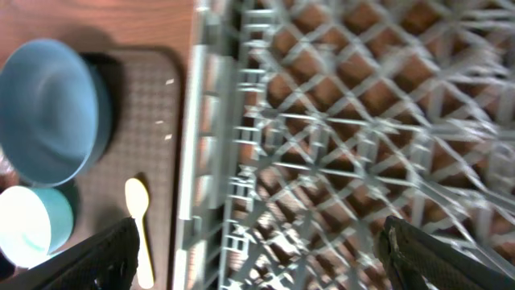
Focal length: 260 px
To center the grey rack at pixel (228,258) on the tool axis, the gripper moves 3.5 cm left and 20.0 cm down.
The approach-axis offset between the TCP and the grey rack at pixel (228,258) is 16.9 cm.
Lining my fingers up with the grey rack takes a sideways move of 3.5 cm left.
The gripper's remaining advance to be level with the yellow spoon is 22.9 cm.
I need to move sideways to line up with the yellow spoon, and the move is 16.6 cm left.
